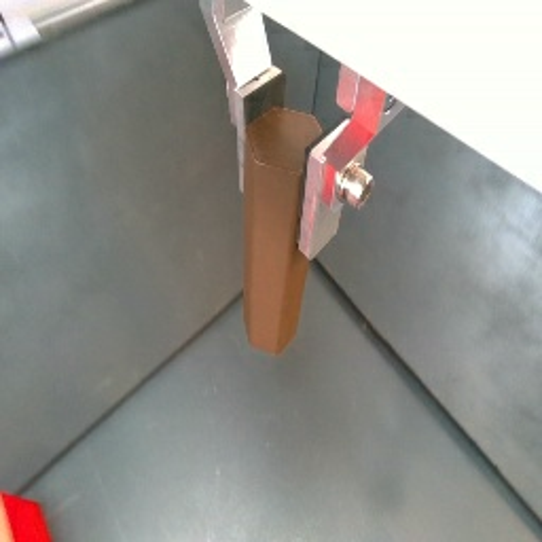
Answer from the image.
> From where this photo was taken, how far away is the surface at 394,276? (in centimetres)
From the lens, the surface at 394,276 is about 30.7 centimeters away.
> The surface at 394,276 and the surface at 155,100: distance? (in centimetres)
The surface at 155,100 lies at a distance from the surface at 394,276 of about 24.1 centimeters.
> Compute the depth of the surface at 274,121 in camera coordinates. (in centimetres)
The distance between the lens and the surface at 274,121 is 13.9 centimeters.
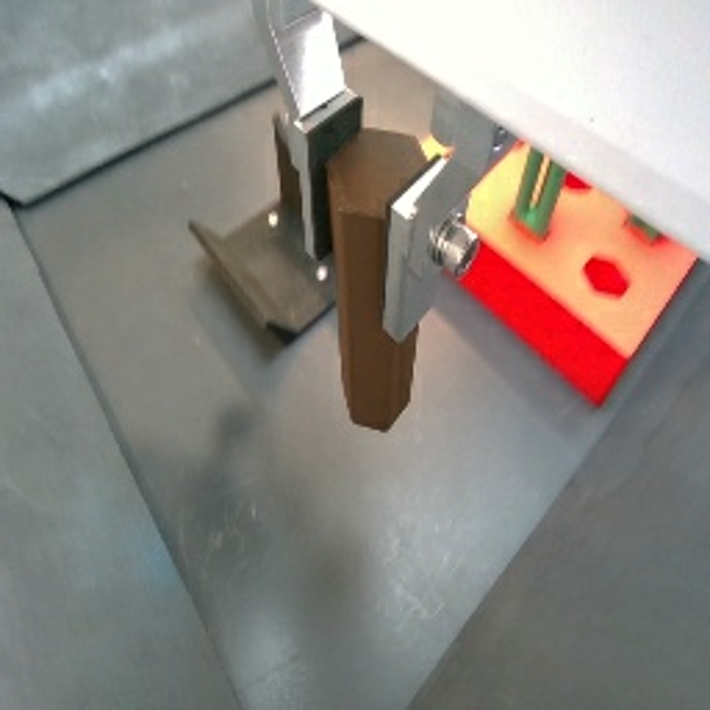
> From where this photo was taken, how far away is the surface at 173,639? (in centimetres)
From the lens, the surface at 173,639 is about 23.6 centimeters away.
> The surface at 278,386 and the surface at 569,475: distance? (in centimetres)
The surface at 569,475 lies at a distance from the surface at 278,386 of about 22.1 centimeters.
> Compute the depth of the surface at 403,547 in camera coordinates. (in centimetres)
The distance between the lens and the surface at 403,547 is 28.4 centimeters.
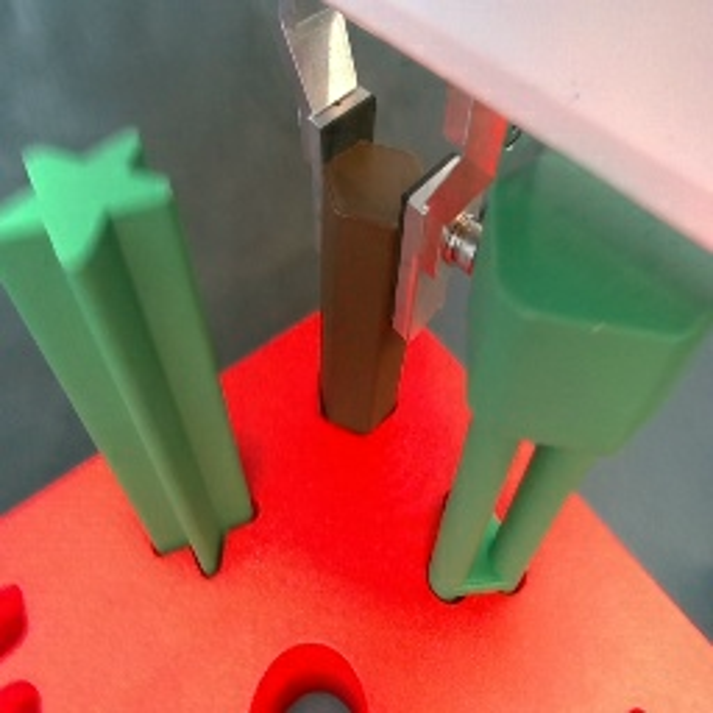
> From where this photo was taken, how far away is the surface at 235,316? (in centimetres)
From the lens, the surface at 235,316 is about 24.3 centimeters away.
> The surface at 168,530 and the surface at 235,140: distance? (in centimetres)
The surface at 235,140 lies at a distance from the surface at 168,530 of about 16.4 centimeters.
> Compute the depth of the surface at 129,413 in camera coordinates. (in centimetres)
The distance between the lens and the surface at 129,413 is 11.8 centimeters.
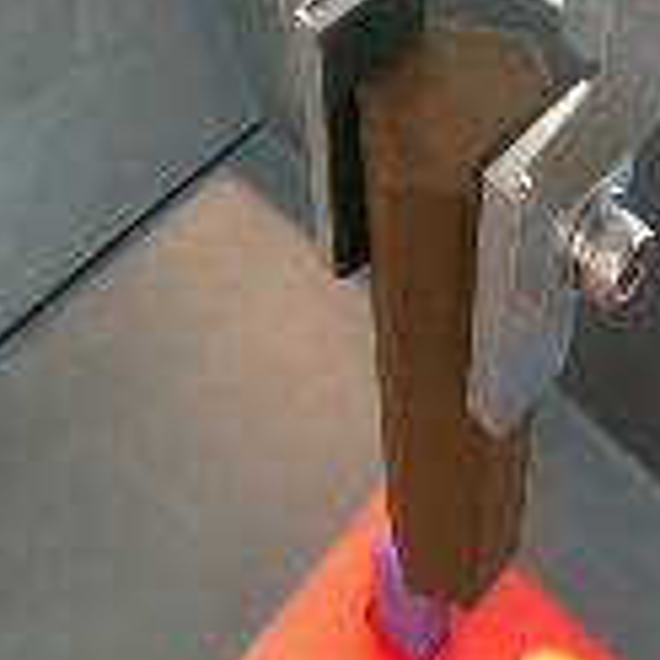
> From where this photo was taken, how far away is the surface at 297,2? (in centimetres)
From the lens, the surface at 297,2 is about 13.5 centimeters away.
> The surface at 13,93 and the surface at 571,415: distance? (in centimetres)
The surface at 571,415 lies at a distance from the surface at 13,93 of about 36.7 centimeters.
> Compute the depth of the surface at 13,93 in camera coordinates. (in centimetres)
The distance between the lens and the surface at 13,93 is 53.8 centimeters.
